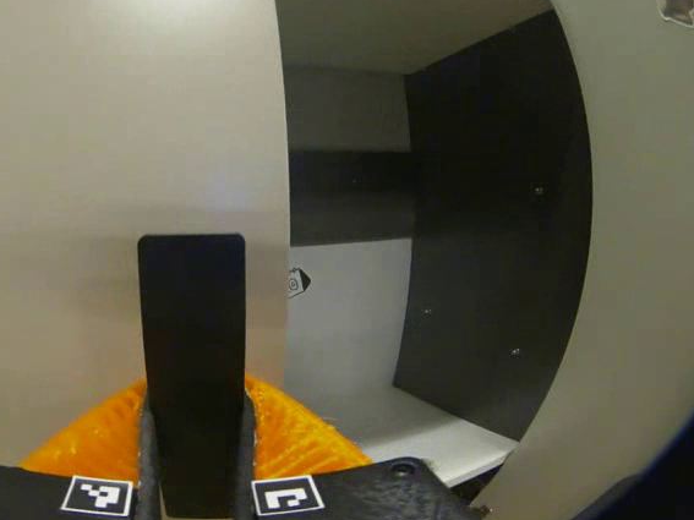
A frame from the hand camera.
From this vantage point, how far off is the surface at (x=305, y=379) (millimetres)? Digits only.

515

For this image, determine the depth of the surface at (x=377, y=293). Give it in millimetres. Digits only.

520

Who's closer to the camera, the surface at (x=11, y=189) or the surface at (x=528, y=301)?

surface at (x=11, y=189)

